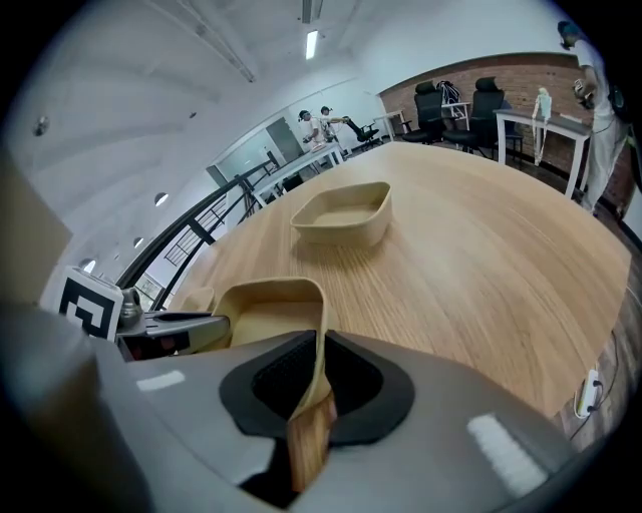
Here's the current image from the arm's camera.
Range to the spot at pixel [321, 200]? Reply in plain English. That's 29.4 cm.
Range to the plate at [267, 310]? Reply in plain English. That's 16.6 cm.
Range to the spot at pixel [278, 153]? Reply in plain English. That's 473.5 cm.
